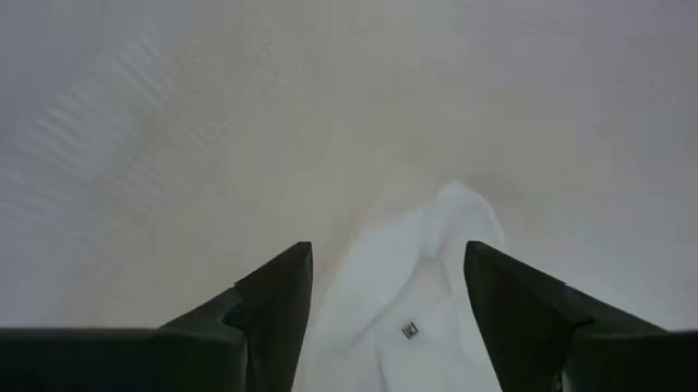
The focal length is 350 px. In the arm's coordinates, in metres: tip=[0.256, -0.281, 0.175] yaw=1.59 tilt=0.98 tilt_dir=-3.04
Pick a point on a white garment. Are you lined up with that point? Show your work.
White garment: pixel (414, 305)
Going straight down, the gripper lands at: (398, 352)
Error right in the picture ~ 0.012 m
Error up in the picture ~ 0.025 m
Picture right, in the arm's axes = (cos(yaw), sin(yaw)) = (cos(1.59), sin(1.59)) = (-0.019, 1.000)
Picture up, in the arm's axes = (-sin(yaw), cos(yaw)) = (-1.000, -0.019)
Move = error right * picture right + error up * picture up = 0.012 * (-0.019, 1.000) + 0.025 * (-1.000, -0.019) = (-0.025, 0.012) m
New position = tip + move = (0.256, -0.281) + (-0.025, 0.012) = (0.231, -0.269) m
Distance to move = sqrt((-0.025)**2 + 0.012**2) = 0.028 m
Lined up (within 0.02 m)? 0.028 >= 0.02, so no
